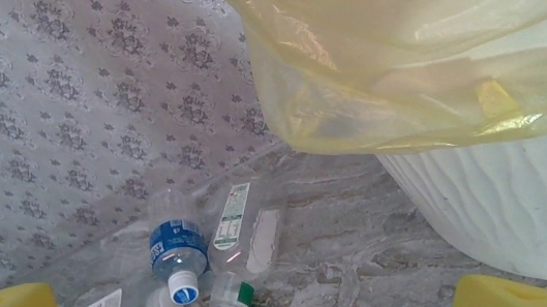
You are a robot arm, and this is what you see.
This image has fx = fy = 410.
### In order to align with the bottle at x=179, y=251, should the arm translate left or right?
left

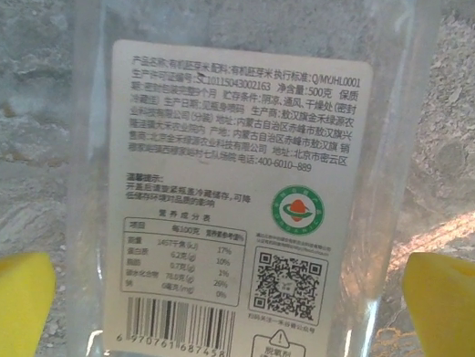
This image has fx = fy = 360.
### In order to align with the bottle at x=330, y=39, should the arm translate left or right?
right

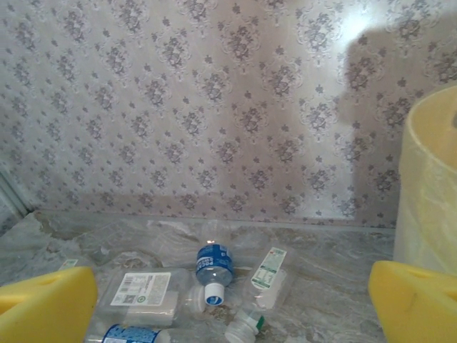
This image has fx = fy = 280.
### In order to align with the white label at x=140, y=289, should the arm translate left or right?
left

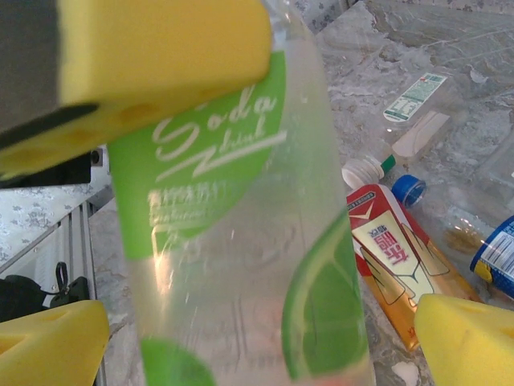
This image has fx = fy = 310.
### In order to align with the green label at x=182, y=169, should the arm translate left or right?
left

